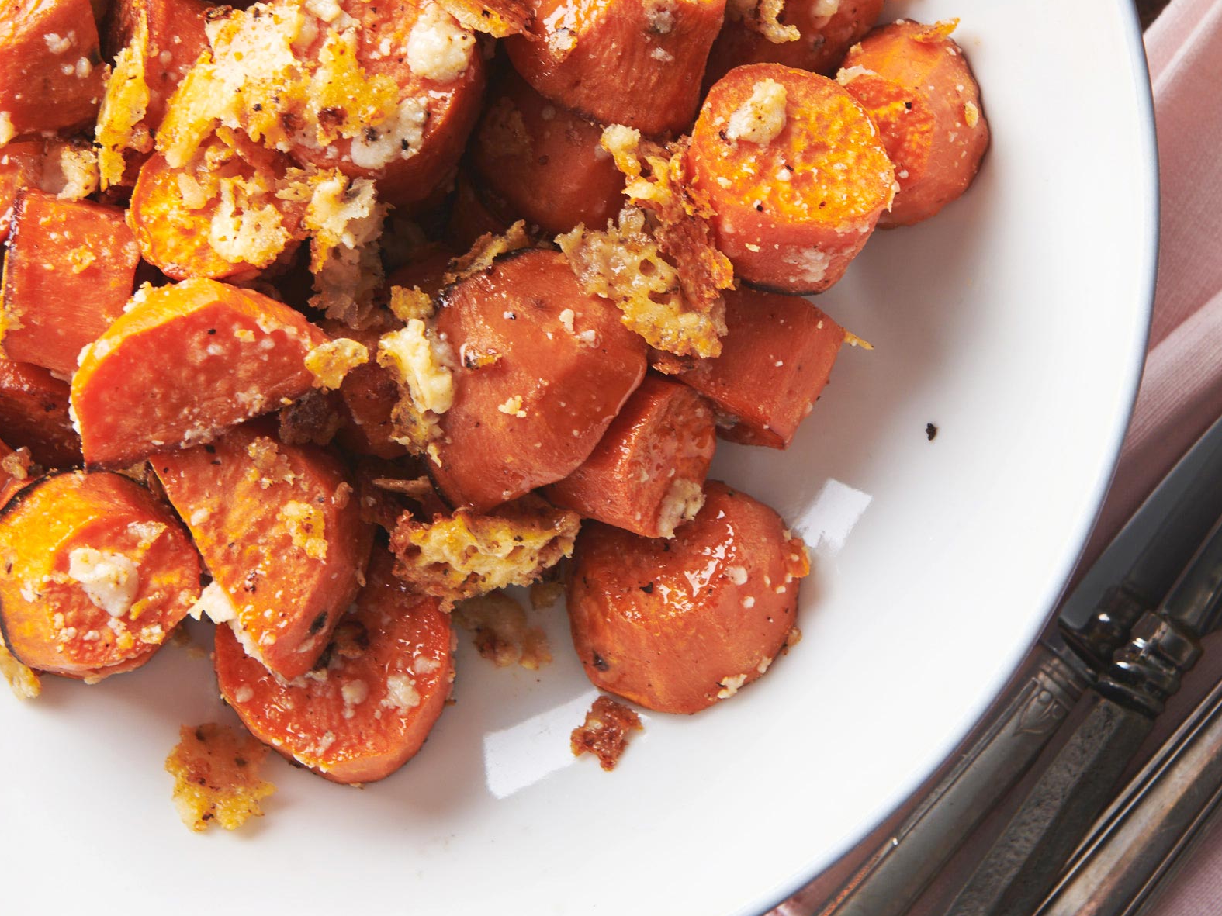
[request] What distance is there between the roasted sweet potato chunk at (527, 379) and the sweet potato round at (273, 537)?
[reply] 5.0 cm
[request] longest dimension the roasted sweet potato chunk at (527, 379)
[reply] 4.4 cm
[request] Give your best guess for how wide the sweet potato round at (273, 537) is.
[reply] 2.7 cm
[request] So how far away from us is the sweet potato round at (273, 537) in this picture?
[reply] 31.3 cm
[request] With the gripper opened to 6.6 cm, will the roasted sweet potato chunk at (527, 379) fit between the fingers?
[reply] yep
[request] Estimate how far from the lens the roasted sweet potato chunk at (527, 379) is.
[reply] 31.2 cm
